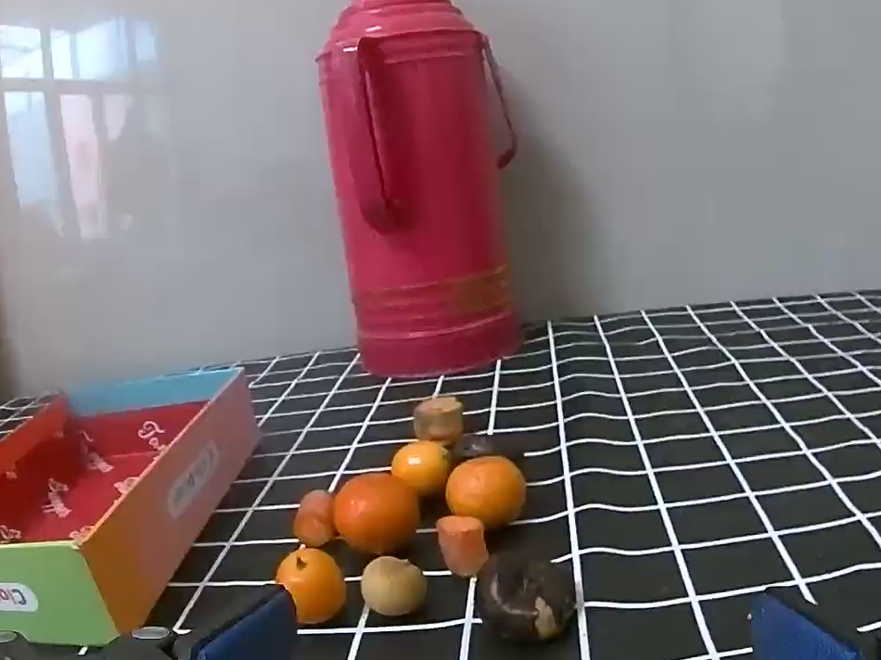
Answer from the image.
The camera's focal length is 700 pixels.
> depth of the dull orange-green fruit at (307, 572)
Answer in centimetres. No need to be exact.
27 cm.
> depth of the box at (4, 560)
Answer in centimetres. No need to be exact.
24 cm.
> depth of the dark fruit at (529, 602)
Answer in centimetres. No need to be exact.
25 cm.
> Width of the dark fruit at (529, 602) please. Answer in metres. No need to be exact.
0.04 m.
